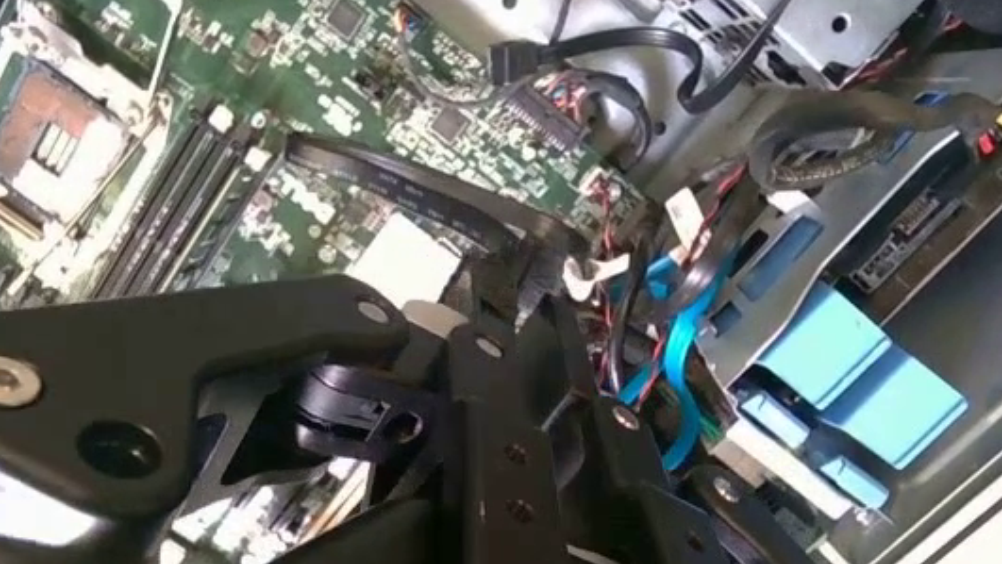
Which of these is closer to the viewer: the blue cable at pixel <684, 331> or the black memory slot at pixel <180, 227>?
the blue cable
